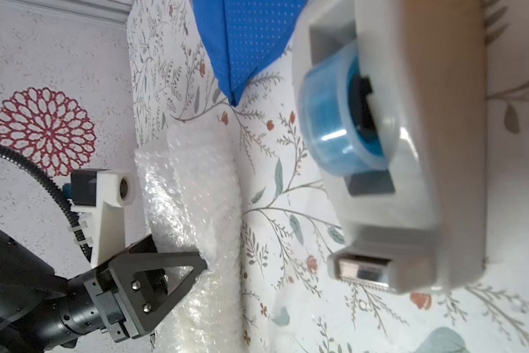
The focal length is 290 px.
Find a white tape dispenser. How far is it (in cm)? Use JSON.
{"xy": [387, 47], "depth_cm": 9.2}
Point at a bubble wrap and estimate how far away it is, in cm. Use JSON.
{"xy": [186, 170], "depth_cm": 21.3}
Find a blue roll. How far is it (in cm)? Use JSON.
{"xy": [344, 153], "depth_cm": 10.4}
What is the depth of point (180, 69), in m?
0.382
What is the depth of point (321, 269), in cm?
20.1
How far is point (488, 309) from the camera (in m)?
0.120
